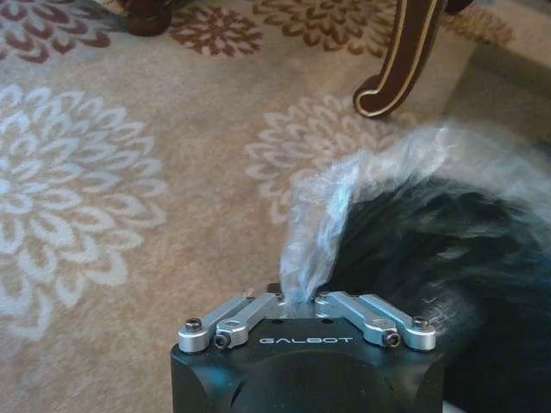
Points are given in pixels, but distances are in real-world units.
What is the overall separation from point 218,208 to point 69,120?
0.30 metres

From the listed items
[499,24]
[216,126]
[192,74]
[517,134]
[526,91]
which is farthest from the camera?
[499,24]

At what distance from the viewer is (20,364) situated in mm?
354

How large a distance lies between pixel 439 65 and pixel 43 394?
1.02m

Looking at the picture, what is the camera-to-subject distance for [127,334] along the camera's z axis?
0.39 metres

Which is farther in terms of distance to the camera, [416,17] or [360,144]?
[360,144]

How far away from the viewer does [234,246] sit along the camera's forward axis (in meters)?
0.48

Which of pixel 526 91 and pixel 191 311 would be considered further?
pixel 526 91

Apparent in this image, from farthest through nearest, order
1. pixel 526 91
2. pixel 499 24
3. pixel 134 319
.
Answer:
pixel 499 24 → pixel 526 91 → pixel 134 319

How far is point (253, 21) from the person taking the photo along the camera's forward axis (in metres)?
0.84

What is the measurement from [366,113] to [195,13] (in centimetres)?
48.4

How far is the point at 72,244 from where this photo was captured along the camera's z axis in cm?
44.0

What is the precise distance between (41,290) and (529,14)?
1.63 metres

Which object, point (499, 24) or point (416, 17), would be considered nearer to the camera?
point (416, 17)

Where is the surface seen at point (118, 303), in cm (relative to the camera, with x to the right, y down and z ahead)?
(-19.0, 11.7, 40.8)

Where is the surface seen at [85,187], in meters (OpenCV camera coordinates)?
(-0.276, -0.027, 0.492)

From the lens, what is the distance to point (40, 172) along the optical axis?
493 mm

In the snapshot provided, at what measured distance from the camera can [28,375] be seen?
350 mm

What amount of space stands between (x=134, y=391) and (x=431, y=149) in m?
0.37

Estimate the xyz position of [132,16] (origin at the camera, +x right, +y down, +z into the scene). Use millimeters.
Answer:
(-285, -378, 677)

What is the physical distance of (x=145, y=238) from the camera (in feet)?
1.52

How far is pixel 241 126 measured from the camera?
24.49 inches

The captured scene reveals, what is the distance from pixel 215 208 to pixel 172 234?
7.3cm
